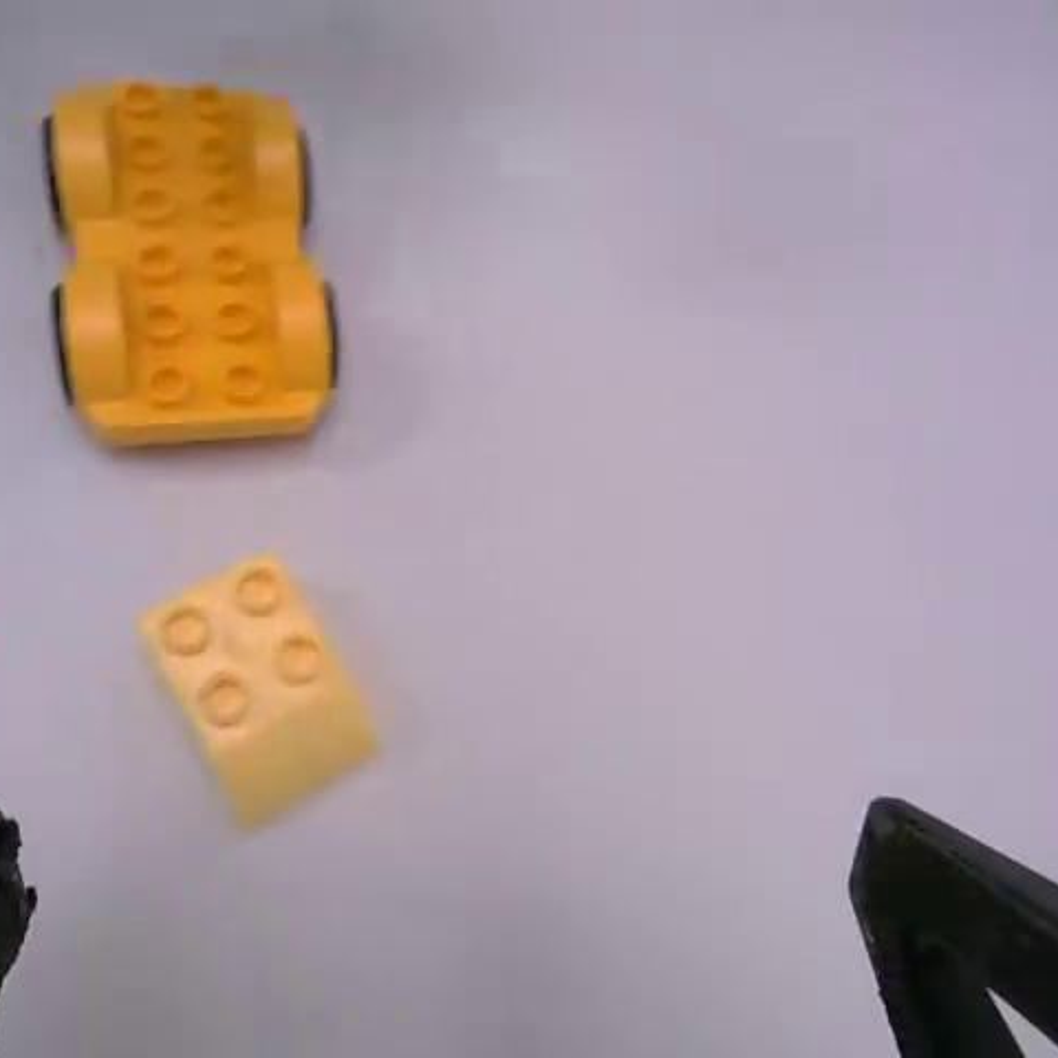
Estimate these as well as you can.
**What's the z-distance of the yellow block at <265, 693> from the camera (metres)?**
About 0.168 m

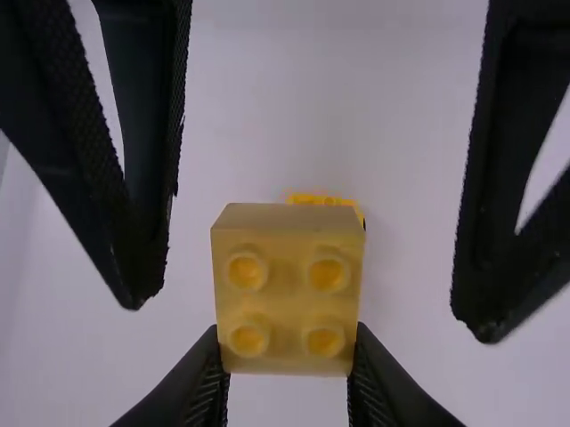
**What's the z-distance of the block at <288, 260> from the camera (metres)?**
About 0.073 m

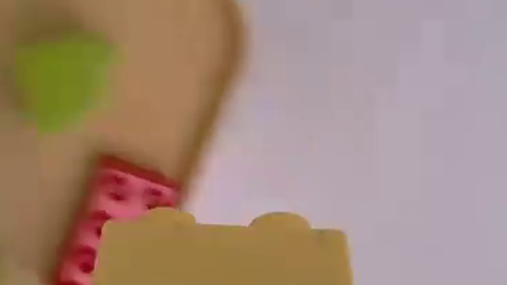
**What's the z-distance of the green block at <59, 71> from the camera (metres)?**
About 0.210 m

